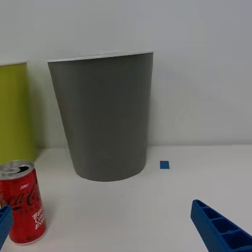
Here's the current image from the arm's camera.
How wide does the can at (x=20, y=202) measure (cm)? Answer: Just about 5.1 cm.
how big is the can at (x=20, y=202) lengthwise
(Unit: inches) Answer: 4.4 in, roughly.
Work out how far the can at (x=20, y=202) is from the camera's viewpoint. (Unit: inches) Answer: Roughly 11.9 in from the viewpoint.
